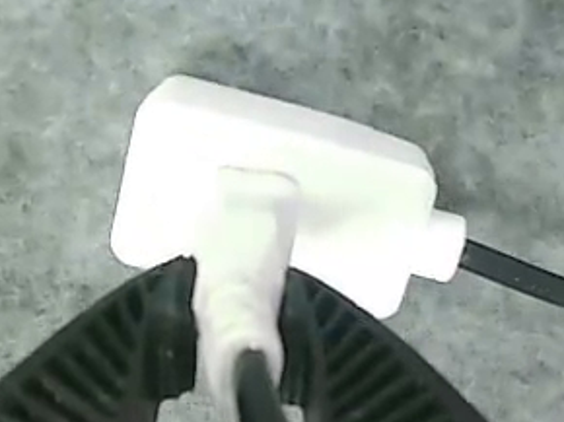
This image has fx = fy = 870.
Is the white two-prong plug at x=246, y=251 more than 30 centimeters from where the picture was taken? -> no
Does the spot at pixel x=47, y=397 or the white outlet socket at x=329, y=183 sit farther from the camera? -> Seen from the camera, of the spot at pixel x=47, y=397 and the white outlet socket at x=329, y=183 the further one is the white outlet socket at x=329, y=183.
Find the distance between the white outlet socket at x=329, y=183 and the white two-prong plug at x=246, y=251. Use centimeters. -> Straight-line distance, the white outlet socket at x=329, y=183 to the white two-prong plug at x=246, y=251: 2.1 centimeters.
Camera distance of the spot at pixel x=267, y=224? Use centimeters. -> From the viewpoint of this photo, the spot at pixel x=267, y=224 is 13.7 centimeters away.
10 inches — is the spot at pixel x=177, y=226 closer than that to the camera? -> yes
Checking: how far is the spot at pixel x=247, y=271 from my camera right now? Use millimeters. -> In camera coordinates, the spot at pixel x=247, y=271 has a depth of 128 millimeters.
